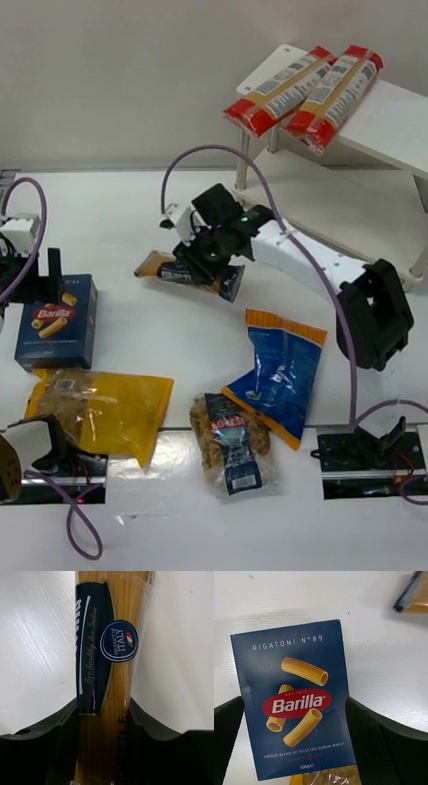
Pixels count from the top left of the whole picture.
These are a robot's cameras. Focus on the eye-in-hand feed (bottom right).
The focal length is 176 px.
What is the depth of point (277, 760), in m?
0.23
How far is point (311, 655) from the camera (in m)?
0.22
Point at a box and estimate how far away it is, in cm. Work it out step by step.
Position in the image: (296, 659)
Edges: (285, 627), (307, 771)
Span in the image = √((307 - 285)² + (771 - 627)²) = 146 px
Real span ≈ 19.0 cm
Depth = focal length × real span / span in the image = 176 × 19.0 / 146 = 22.9 cm
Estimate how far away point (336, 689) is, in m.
0.22
